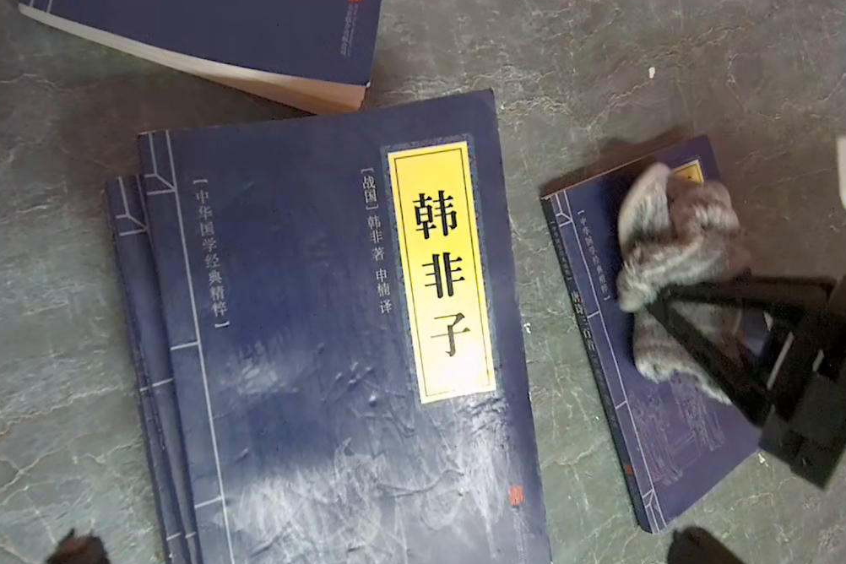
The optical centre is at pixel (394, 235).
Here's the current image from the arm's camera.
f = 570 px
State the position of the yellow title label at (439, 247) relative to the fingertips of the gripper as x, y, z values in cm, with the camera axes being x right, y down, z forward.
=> (1.8, -4.7, 11.9)
